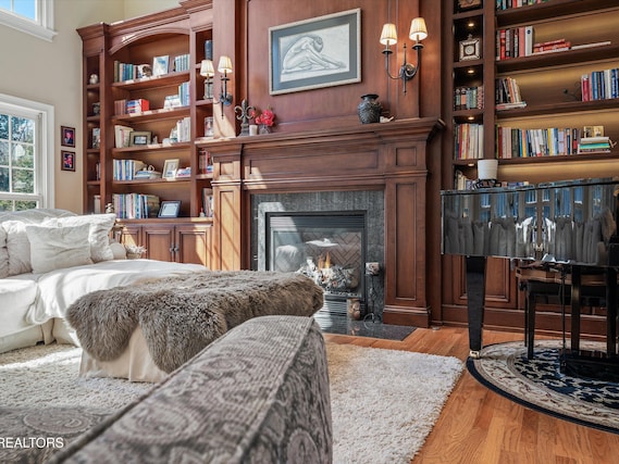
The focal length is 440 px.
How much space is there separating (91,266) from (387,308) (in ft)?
7.48

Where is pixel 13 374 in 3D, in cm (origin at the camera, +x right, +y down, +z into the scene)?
(-155, 75, 232)

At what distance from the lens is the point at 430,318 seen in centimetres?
355

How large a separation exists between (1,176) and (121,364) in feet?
11.5

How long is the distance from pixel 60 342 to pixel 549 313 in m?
3.48

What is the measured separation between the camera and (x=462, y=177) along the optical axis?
3.55 metres

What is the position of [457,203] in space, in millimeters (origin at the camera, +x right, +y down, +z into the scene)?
(804, -153, 2384)

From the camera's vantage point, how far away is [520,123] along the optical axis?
3538mm

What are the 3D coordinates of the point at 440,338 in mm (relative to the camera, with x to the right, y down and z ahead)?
(939, 766, 3154)

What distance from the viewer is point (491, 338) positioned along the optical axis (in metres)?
3.20

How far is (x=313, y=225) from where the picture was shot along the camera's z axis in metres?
4.06

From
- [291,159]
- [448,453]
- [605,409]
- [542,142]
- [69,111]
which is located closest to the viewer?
[448,453]

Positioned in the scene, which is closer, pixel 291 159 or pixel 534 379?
pixel 534 379

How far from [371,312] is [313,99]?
197cm

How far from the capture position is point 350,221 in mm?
3893

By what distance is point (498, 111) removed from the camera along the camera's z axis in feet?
11.2

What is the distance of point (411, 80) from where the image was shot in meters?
3.58

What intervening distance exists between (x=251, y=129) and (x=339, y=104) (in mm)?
855

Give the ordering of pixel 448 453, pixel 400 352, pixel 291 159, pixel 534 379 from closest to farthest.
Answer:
pixel 448 453 → pixel 534 379 → pixel 400 352 → pixel 291 159

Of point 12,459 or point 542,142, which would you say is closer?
point 12,459

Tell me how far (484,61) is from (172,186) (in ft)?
11.6

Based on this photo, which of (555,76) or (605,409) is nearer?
(605,409)

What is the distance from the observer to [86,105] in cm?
526
